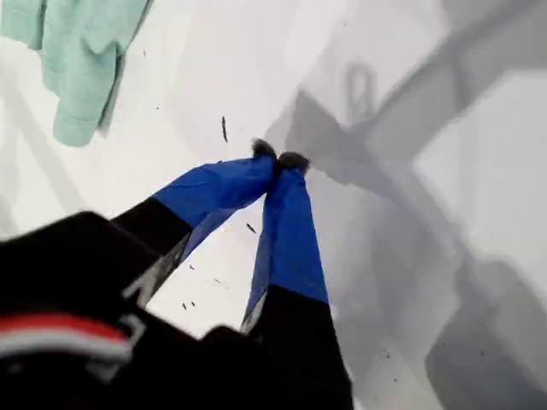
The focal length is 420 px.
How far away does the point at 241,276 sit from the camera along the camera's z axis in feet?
0.65

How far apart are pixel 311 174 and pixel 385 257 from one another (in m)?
0.04

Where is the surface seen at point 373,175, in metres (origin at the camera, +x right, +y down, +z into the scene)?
(0.033, -0.010, 0.137)

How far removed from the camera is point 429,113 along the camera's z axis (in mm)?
120

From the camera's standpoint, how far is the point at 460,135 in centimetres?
11.6

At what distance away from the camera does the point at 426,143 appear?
0.402 feet

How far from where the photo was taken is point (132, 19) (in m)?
0.20

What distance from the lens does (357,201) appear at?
0.14 metres

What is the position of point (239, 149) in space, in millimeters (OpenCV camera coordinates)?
(-13, -23, 176)

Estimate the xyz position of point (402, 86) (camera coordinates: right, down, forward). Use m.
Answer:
(0.038, -0.035, 0.123)

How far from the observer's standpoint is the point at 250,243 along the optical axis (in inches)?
7.41

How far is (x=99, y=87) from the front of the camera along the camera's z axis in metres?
0.23

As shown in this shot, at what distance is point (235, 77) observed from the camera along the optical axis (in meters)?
0.17

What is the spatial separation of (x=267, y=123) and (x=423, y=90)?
61 mm
